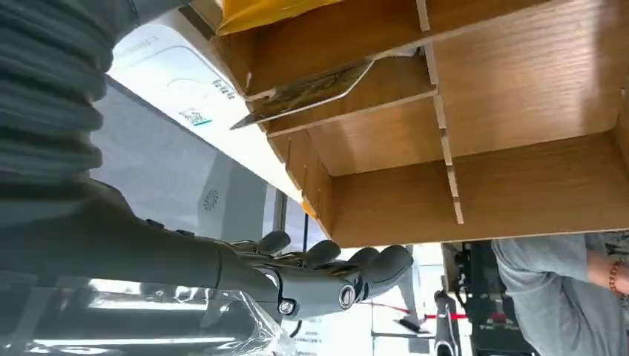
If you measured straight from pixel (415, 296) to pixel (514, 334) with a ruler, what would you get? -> 1735 mm.
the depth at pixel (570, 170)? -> 200 mm.
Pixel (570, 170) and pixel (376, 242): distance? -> 132 mm.
